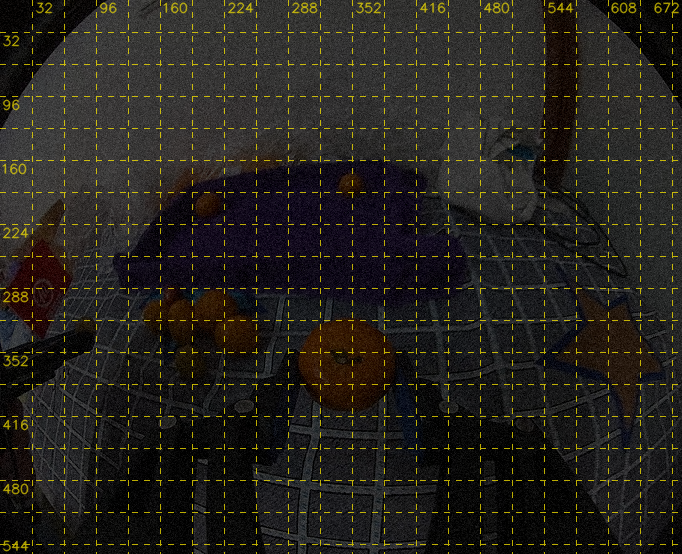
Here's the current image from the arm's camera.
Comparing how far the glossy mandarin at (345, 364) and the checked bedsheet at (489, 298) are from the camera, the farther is the checked bedsheet.
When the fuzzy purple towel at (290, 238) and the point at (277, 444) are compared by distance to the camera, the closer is the point at (277, 444).
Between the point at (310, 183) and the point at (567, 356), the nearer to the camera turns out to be the point at (567, 356).
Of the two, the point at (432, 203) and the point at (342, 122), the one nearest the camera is the point at (432, 203).
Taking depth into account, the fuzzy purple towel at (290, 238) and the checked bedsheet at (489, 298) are 21 cm apart.
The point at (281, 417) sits 7 cm from the camera.
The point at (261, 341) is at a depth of 20 cm.
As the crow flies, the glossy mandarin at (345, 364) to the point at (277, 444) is 4 cm.
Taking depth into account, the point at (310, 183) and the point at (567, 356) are 37 cm apart.
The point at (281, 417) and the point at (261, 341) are 13 cm apart.
